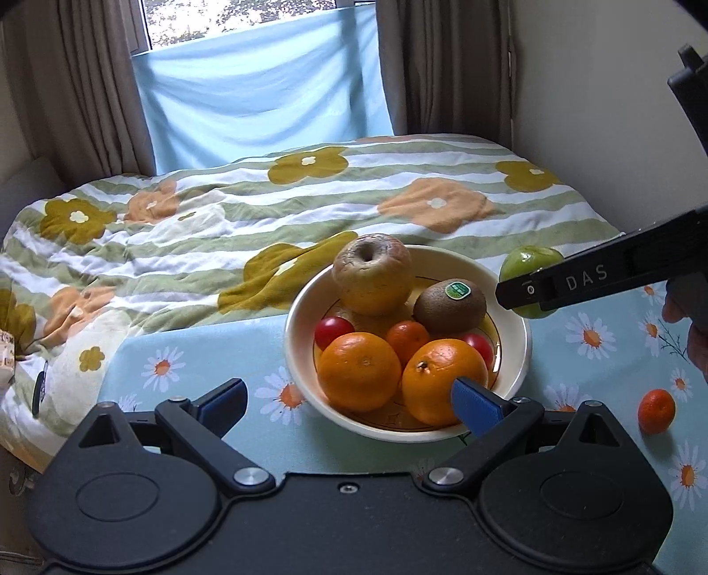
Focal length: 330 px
> What depth does the camera see the light blue daisy cloth seen at (176, 358) at?
29.7 cm
> How far from the camera would you say the yellow-brown apple seen at (373, 273) is?
25.7 cm
> How broad is the yellow-brown apple seen at (373, 273)?
6.5 cm
> How far off is the light blue daisy cloth seen at (176, 358) from the cream bowl seen at (515, 327)?
31.6 cm
